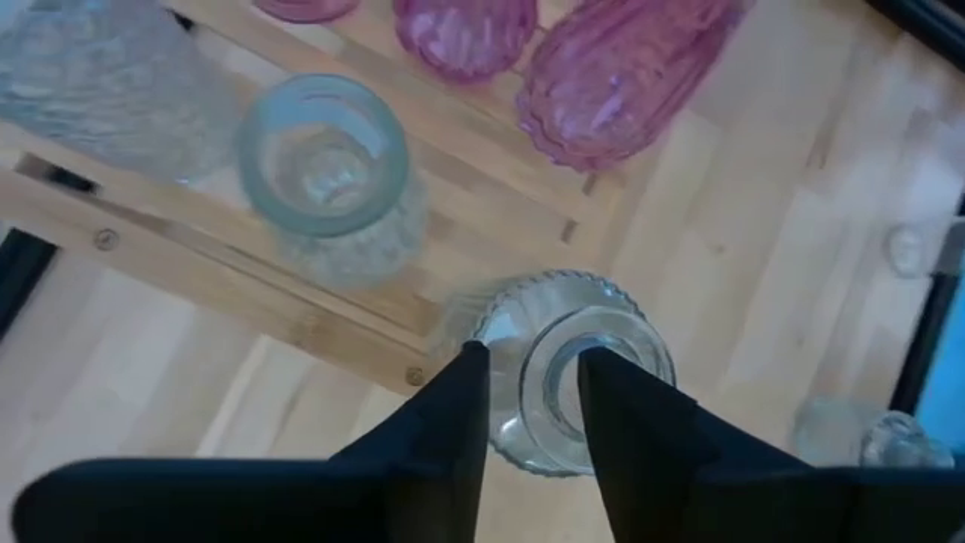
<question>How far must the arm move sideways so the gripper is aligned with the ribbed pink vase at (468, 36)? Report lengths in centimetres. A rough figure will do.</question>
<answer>About 2 cm left.</answer>
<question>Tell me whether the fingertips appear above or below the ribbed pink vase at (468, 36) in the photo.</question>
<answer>In the photo, the fingertips are below the ribbed pink vase at (468, 36).</answer>
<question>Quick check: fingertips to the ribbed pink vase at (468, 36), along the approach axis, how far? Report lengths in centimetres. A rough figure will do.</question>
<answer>About 11 cm along the axis.</answer>
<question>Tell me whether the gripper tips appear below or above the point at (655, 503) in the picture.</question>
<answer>The gripper tips appear above the point at (655, 503) in the picture.</answer>
